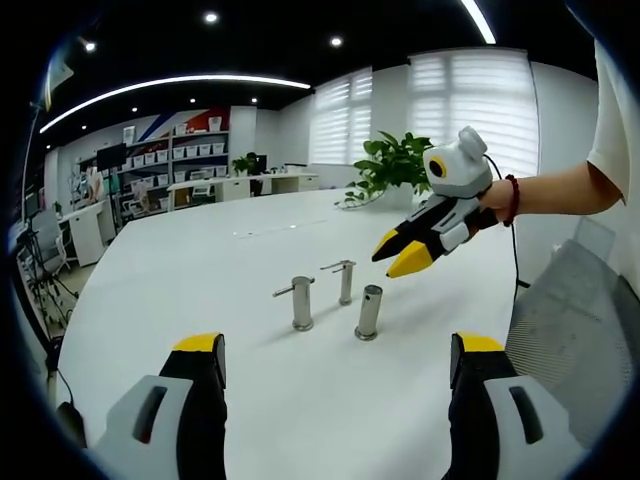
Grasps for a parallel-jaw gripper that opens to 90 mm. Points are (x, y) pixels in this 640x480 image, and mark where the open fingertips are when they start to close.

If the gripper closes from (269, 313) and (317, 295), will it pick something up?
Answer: Yes

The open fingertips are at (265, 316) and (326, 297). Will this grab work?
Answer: Yes

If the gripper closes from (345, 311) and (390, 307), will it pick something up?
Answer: Yes

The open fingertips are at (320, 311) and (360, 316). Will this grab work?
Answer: No

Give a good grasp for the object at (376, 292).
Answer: [[351, 308], [388, 314]]

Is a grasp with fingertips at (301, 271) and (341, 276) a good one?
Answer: No

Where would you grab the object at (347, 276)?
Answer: [[337, 292], [356, 274]]

